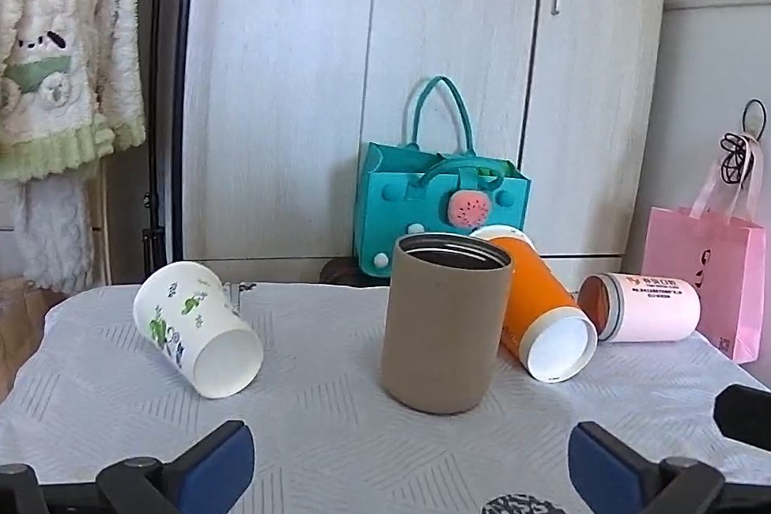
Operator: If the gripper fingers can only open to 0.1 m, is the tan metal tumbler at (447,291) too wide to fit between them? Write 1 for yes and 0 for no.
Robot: 0
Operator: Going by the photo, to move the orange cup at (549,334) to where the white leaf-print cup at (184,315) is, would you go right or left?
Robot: left
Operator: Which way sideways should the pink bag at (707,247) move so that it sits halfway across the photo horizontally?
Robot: left
